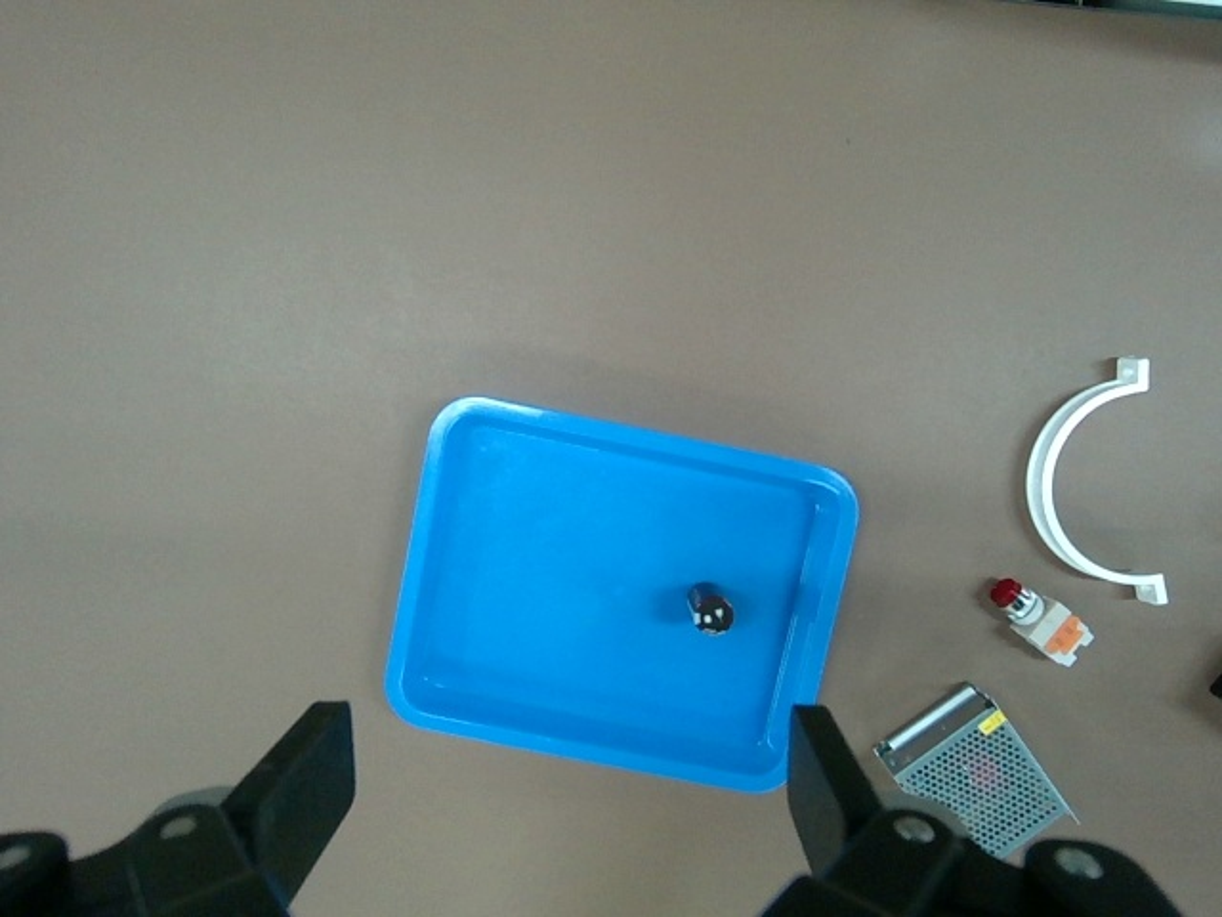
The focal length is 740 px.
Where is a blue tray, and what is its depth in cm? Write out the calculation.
Location: (566, 530)
Edges: (409, 554), (829, 637)
Apparent span = sqrt((829 - 409)**2 + (637 - 554)**2) = 428 px
Real span ~ 33.3 cm
Depth = focal length * real span / apparent span = 740 * 33.3 / 428 = 57.6 cm
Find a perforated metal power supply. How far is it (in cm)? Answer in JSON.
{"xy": [961, 755], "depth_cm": 58.1}
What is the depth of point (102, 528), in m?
0.588
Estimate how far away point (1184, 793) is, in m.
0.625
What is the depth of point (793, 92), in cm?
57.4
